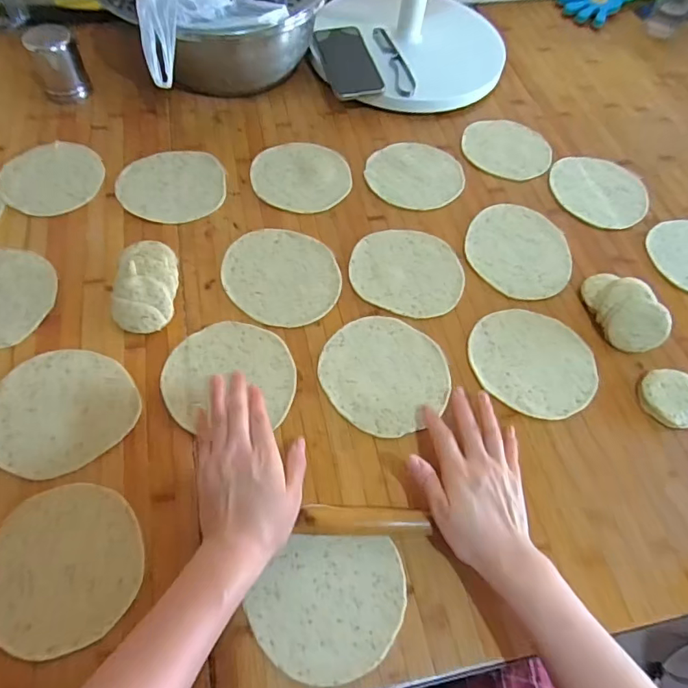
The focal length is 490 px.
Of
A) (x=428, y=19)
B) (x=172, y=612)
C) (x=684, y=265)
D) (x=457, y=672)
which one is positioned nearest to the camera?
(x=172, y=612)

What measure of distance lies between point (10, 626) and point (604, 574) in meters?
0.503

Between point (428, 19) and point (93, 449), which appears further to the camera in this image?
point (428, 19)

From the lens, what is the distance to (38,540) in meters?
0.411

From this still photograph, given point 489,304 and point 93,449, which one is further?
point 489,304

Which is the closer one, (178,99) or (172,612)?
(172,612)

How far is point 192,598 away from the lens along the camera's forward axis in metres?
0.339

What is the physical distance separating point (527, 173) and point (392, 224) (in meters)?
0.227

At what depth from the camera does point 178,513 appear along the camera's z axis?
0.434m

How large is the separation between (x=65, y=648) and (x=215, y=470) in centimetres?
17.6

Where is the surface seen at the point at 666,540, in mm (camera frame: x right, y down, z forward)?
(299, 182, 463)

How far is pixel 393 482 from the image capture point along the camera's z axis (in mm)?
465

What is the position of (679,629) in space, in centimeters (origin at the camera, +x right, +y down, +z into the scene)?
(68.8, 58.6, 102.5)

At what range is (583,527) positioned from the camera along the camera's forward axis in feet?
1.520

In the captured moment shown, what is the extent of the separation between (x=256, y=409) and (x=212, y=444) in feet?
0.163

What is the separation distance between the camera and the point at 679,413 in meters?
0.516

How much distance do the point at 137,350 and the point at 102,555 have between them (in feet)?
0.666

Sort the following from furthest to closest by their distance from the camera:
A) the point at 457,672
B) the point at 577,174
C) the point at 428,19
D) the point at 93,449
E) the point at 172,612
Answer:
1. the point at 428,19
2. the point at 577,174
3. the point at 93,449
4. the point at 457,672
5. the point at 172,612

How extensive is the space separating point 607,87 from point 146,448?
0.904 meters

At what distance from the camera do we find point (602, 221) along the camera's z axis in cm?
66.2

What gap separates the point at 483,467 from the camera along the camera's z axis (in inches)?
16.90

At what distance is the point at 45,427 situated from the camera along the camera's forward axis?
459 millimetres

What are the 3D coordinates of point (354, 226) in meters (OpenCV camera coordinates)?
(0.013, -0.150, 0.618)
